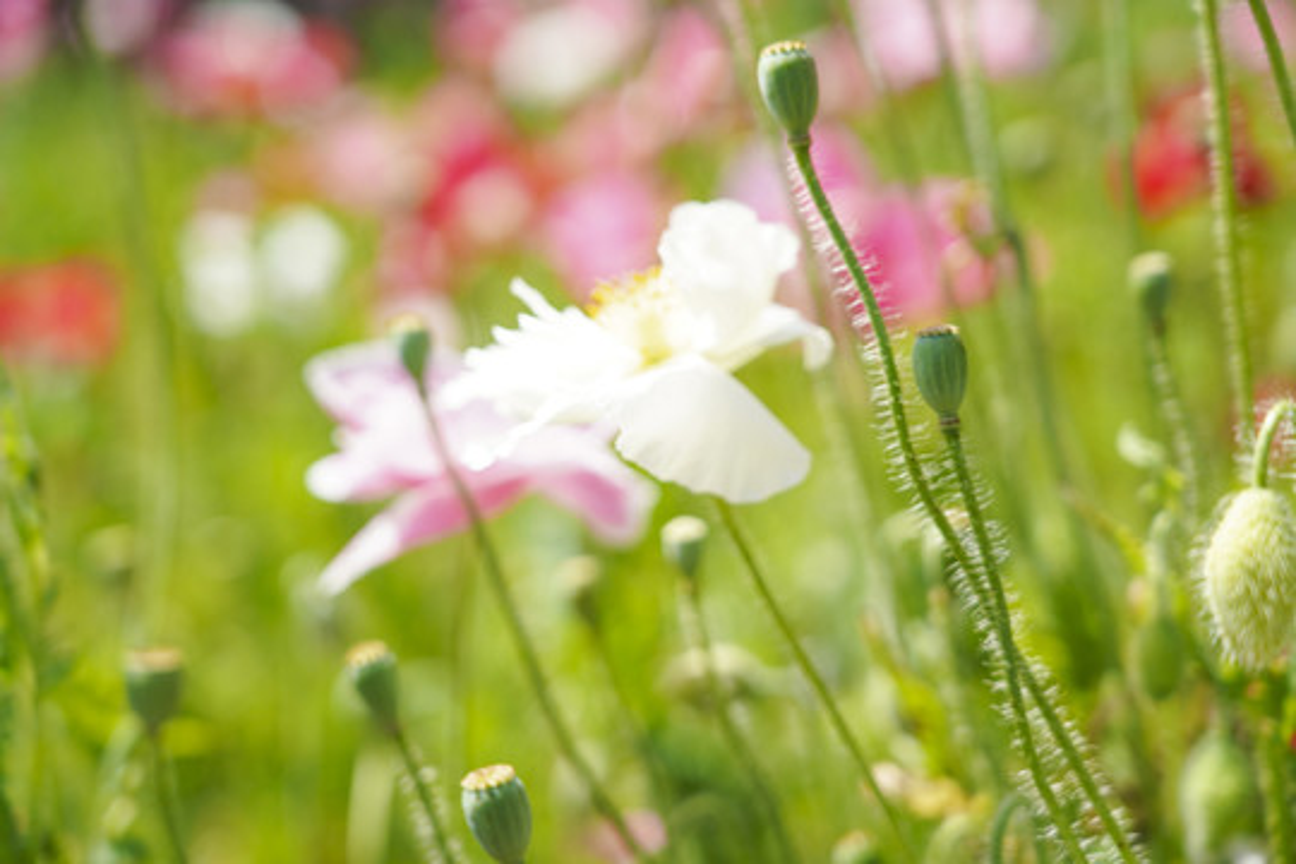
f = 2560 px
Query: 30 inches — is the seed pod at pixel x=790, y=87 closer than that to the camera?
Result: yes
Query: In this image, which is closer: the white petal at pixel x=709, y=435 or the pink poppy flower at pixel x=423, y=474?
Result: the white petal
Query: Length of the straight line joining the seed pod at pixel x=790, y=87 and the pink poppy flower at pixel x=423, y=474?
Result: 6.2 inches
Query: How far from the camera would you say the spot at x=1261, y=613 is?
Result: 16.1 inches
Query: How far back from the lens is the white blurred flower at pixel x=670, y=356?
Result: 18.6 inches
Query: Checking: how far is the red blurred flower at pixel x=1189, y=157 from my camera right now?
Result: 30.2 inches
